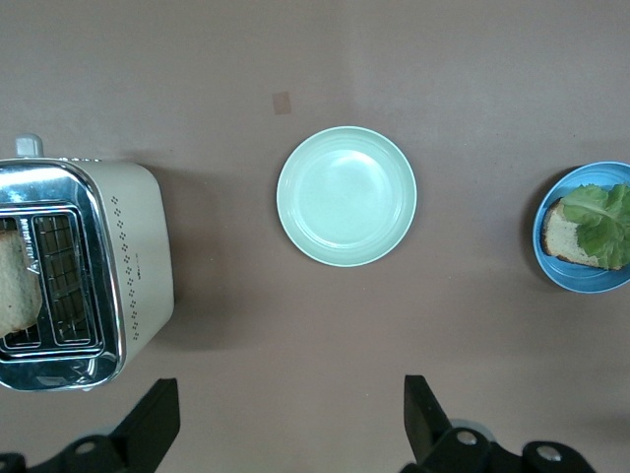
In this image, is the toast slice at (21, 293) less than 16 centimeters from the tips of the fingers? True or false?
False.
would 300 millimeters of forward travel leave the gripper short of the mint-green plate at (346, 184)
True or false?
True.
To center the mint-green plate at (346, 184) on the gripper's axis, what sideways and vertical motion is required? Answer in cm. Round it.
The gripper should go 5 centimeters right and 11 centimeters up.
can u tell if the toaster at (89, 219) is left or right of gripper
I'm going with left.
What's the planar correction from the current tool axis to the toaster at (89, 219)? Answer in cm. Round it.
The alignment correction needed for the toaster at (89, 219) in the gripper's own frame is 22 centimeters left and 6 centimeters up.
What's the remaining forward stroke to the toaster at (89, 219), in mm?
That'd be 221 millimeters.
